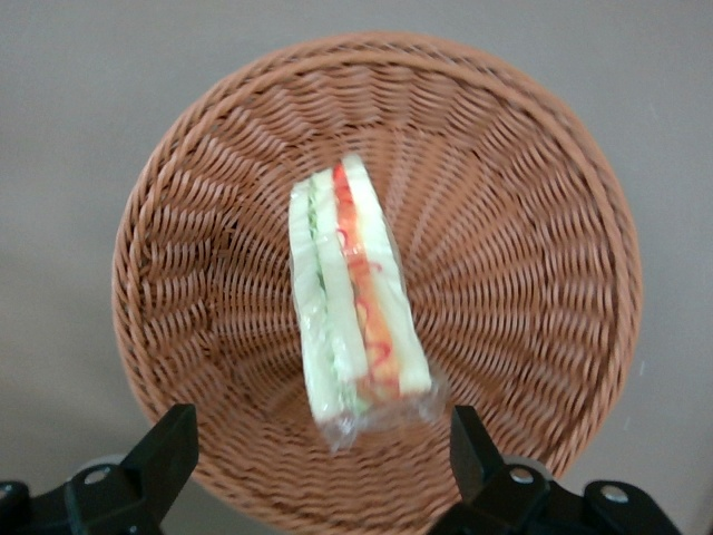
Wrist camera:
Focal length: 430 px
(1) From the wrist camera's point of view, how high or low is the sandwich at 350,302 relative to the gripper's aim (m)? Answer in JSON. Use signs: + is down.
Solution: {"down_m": -0.036}
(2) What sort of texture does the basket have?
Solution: A woven wicker texture
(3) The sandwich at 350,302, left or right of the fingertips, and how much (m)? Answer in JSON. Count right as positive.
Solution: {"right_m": 0.008}
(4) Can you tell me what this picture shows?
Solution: A plastic-wrapped sandwich sits in a round brown wicker basket on a plain grey surface, with two black gripper fingers at the bottom edge.
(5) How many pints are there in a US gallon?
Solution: There are eight pints in a US gallon.
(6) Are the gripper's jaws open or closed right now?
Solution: The gripper is open, with a wide gap between its two black fingers.
